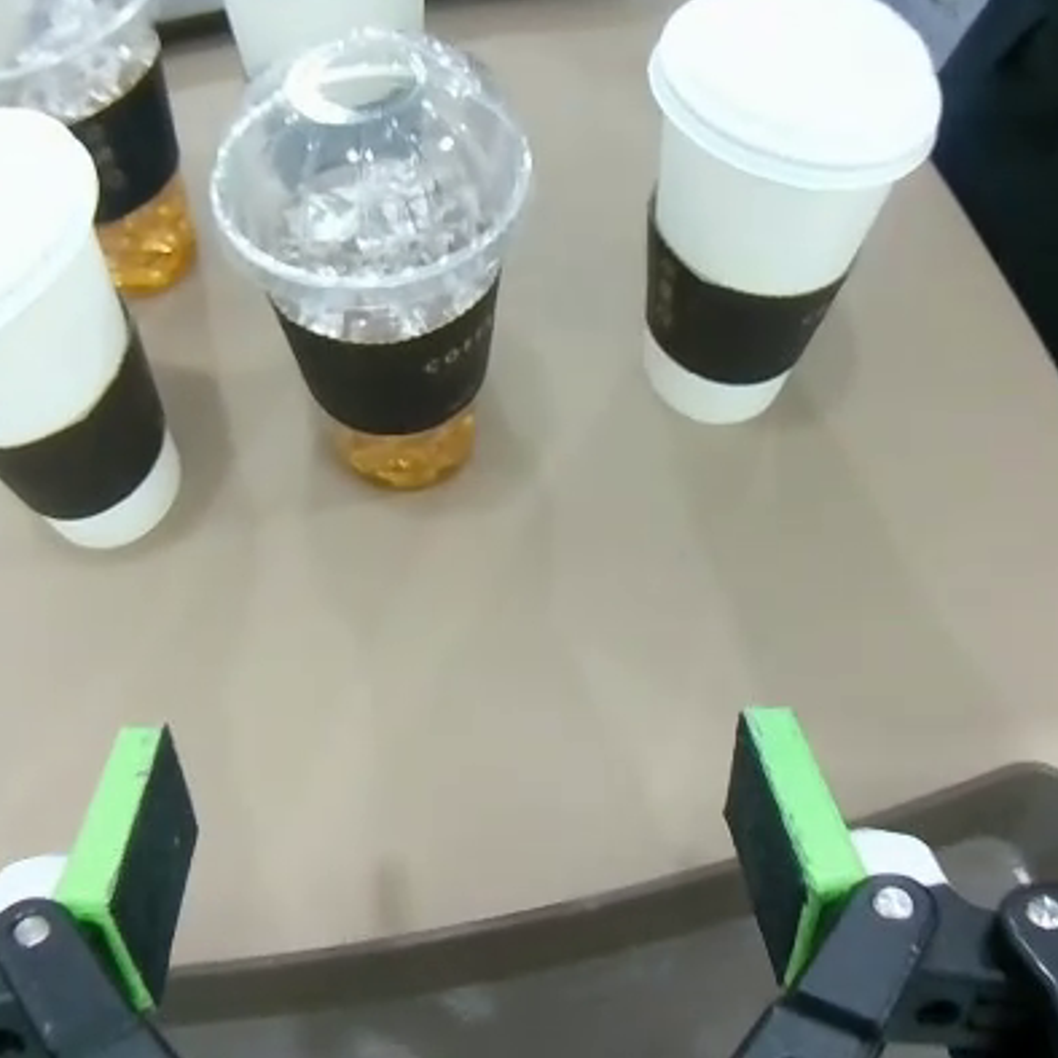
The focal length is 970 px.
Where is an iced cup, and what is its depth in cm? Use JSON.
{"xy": [374, 167], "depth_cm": 23.5}
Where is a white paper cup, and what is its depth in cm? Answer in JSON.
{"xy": [796, 87], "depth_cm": 26.1}
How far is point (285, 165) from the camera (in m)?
0.239
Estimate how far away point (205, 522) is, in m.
0.362
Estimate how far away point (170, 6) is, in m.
0.530
